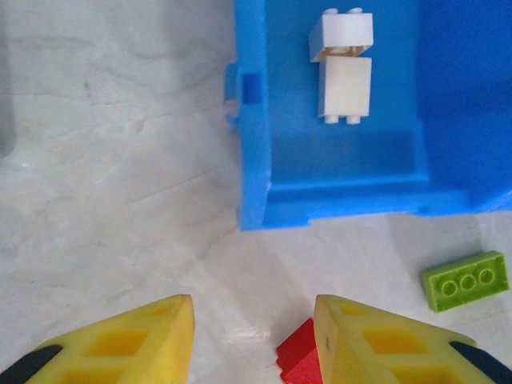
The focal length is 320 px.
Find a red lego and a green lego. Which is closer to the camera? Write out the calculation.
Red lego: pixel (298, 362), depth ≈ 21.8 cm
Green lego: pixel (462, 282), depth ≈ 24.8 cm
Comparison: 21.8 < 24.8
Closer: red lego
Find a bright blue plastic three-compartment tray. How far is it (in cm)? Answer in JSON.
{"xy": [429, 154], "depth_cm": 22.6}
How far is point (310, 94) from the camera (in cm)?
22.5
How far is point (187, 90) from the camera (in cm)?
21.8
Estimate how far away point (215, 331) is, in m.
0.240
